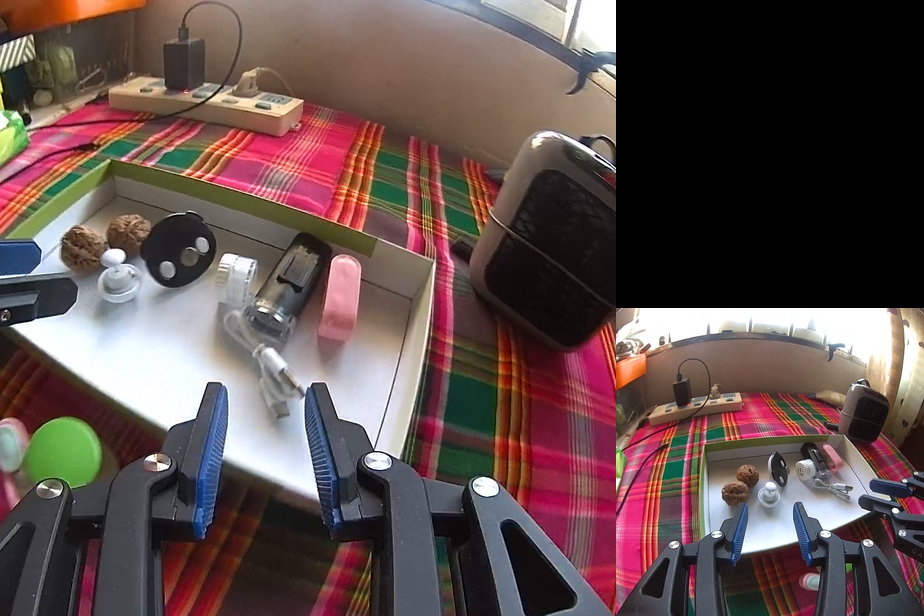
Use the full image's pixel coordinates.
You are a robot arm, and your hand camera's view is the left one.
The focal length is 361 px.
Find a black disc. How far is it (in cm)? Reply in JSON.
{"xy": [179, 250], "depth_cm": 20.1}
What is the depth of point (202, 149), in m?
0.317
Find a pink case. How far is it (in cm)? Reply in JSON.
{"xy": [339, 289], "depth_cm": 18.4}
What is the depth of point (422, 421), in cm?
16.6
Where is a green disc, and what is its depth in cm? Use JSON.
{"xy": [64, 451], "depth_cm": 11.4}
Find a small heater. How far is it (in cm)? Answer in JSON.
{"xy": [564, 237], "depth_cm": 15.3}
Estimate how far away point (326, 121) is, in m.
0.403
